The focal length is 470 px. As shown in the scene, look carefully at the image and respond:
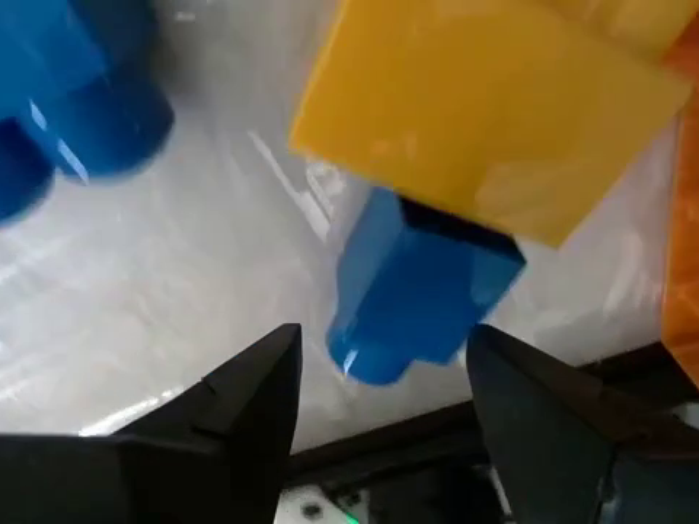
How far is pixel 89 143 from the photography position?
9.0cm

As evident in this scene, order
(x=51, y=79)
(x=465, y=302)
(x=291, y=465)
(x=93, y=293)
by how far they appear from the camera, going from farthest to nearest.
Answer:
(x=291, y=465), (x=93, y=293), (x=465, y=302), (x=51, y=79)

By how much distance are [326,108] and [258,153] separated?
0.045 m

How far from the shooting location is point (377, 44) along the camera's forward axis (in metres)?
0.076

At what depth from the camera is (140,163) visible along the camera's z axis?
0.321 feet

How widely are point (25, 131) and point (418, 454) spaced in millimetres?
166

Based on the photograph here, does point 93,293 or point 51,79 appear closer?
point 51,79

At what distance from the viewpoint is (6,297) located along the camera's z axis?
0.146 m

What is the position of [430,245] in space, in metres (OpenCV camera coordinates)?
(0.017, -0.003, 0.100)

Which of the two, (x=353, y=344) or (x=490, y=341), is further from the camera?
(x=353, y=344)

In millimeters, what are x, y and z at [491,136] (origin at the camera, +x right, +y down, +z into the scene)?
(26, -23, 86)

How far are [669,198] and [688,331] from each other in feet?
0.150

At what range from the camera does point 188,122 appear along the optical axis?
0.116 meters

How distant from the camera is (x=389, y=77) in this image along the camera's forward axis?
79mm

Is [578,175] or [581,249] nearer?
[578,175]

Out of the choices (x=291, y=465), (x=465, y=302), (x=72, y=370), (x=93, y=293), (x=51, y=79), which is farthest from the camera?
(x=291, y=465)

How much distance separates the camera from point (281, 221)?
0.136 metres

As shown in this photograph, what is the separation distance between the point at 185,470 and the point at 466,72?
7.2 cm

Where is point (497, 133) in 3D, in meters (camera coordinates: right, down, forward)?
(0.026, -0.023, 0.086)

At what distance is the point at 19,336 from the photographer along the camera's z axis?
0.515ft

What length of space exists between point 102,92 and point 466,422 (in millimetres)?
167

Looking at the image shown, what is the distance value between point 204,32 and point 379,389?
0.140 m

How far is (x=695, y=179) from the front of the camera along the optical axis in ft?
0.418
